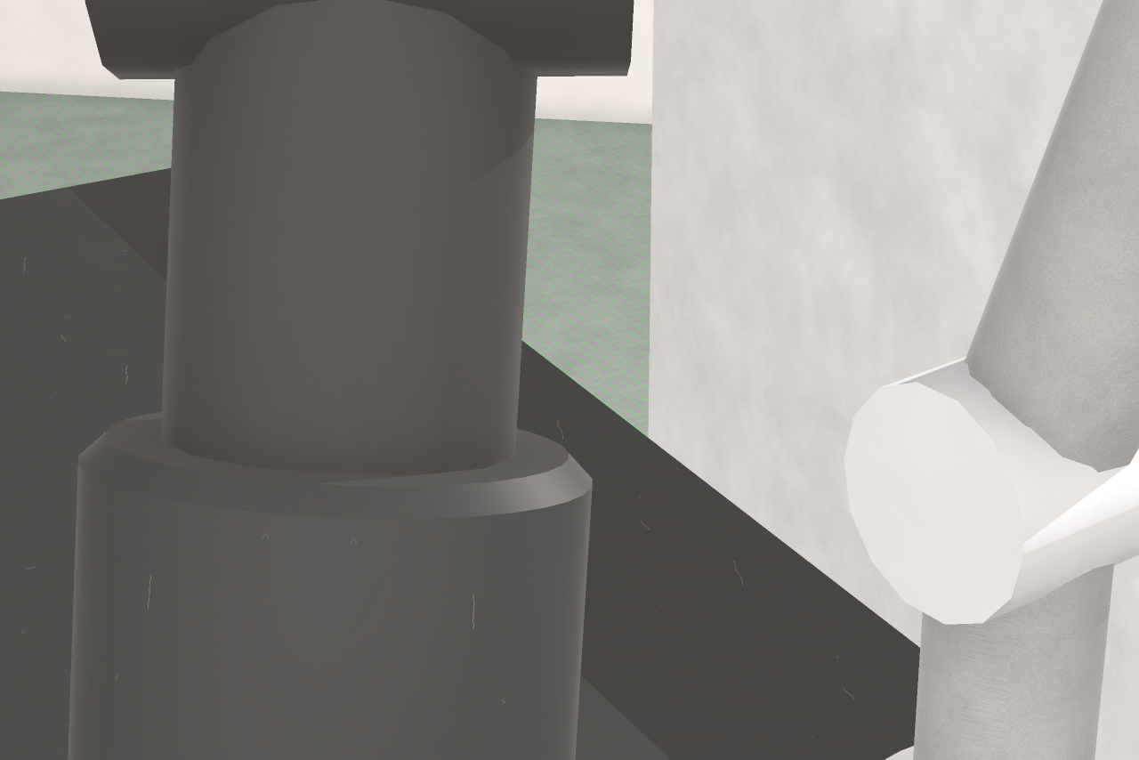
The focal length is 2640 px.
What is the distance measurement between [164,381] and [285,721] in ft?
0.144

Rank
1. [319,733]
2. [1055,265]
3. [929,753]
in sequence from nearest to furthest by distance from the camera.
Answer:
[319,733] < [1055,265] < [929,753]

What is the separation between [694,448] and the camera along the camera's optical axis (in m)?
1.907

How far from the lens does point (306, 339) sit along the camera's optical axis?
288mm

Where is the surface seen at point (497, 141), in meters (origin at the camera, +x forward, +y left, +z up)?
(0.293, 0.008, 0.027)

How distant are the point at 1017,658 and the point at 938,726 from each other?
0.046 m

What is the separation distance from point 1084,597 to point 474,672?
0.641 meters

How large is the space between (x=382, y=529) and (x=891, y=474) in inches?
24.79

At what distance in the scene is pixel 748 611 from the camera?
1174mm

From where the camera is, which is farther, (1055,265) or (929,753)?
(929,753)

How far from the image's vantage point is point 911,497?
2.928ft

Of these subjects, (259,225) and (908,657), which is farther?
(908,657)

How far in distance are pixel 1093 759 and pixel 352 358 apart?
0.702 meters

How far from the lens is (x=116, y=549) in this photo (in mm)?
292

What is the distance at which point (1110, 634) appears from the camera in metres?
1.512

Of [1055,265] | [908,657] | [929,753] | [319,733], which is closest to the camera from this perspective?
[319,733]

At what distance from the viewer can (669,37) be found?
1814 millimetres

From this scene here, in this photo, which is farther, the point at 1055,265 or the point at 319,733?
the point at 1055,265

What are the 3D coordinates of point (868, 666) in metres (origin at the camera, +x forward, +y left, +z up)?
(1.132, -0.128, -0.123)

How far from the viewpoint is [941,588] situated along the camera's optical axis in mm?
892

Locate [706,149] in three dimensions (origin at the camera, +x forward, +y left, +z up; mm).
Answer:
(1803, -93, 157)

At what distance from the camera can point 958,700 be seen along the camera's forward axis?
0.923m

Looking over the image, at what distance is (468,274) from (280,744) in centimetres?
5.5
